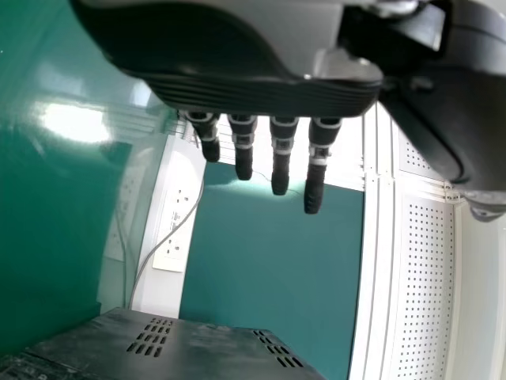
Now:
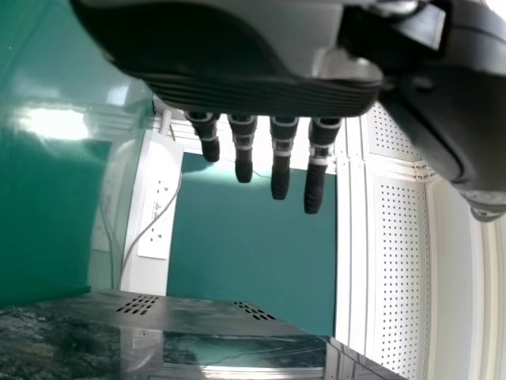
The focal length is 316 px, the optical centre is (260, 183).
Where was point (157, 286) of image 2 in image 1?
[171, 301]
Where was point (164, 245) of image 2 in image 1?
[181, 257]
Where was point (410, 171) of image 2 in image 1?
[440, 191]
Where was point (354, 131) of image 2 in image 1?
[384, 147]
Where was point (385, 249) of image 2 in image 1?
[409, 273]
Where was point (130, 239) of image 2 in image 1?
[145, 251]
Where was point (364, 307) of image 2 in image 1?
[384, 332]
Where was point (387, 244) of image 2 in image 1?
[412, 267]
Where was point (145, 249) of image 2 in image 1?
[160, 262]
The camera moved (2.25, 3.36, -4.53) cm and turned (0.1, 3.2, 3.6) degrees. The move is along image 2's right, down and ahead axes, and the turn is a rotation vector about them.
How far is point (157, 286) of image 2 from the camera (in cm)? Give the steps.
Same point in image 1: (171, 301)
Lens distortion: too large to triangulate
Depth ≈ 67.5 cm
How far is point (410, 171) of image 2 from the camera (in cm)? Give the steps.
Same point in image 1: (440, 191)
Lens distortion: too large to triangulate
Depth ≈ 101.5 cm
